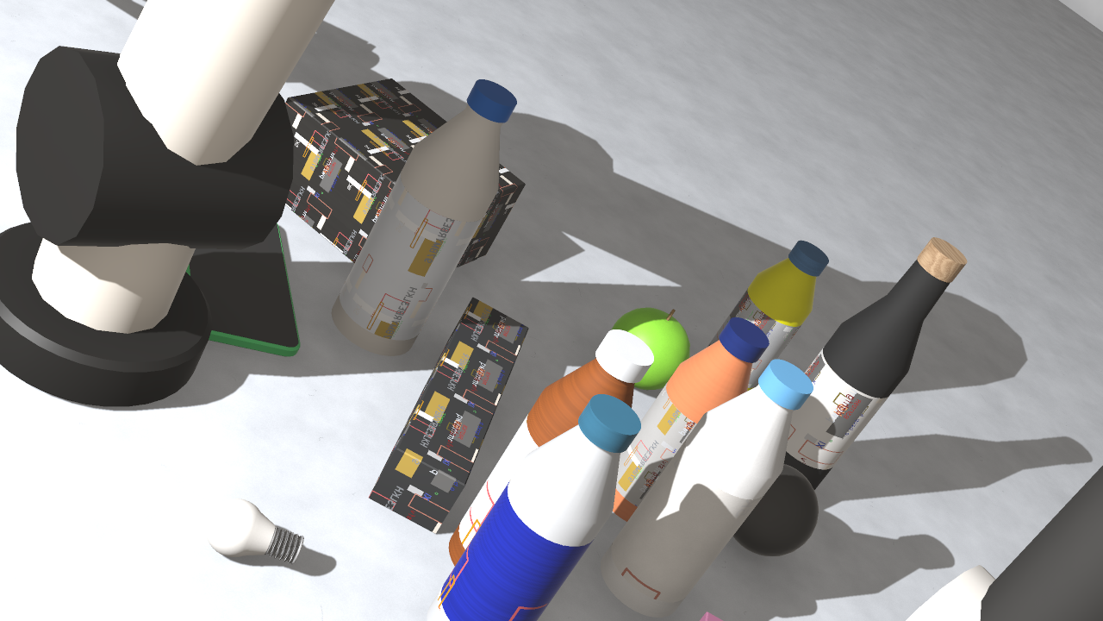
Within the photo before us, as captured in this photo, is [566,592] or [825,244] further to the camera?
[825,244]

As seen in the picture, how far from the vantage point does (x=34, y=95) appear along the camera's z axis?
2.477ft

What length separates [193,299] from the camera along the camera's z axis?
0.857 meters

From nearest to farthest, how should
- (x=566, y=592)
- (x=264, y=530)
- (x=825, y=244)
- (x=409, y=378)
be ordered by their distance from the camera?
1. (x=264, y=530)
2. (x=566, y=592)
3. (x=409, y=378)
4. (x=825, y=244)

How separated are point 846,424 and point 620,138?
558mm

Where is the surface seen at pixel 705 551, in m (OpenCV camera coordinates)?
(0.095, 0.148, 0.856)

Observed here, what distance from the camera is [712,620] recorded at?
82.9 cm

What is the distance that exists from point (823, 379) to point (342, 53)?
0.584 m

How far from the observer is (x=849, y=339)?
1011 millimetres

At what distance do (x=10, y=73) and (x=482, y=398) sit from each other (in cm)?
43.9

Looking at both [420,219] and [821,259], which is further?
[821,259]

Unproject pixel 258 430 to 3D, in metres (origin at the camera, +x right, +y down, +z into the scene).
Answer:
(-0.178, 0.073, 0.845)

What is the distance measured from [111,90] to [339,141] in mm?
321

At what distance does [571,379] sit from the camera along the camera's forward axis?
0.778 metres

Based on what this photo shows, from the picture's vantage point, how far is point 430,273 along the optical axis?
935mm

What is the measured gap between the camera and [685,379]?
0.908m

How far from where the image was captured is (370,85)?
1.117 meters

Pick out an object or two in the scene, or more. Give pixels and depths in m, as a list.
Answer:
- bottle [686,407]: 0.907 m
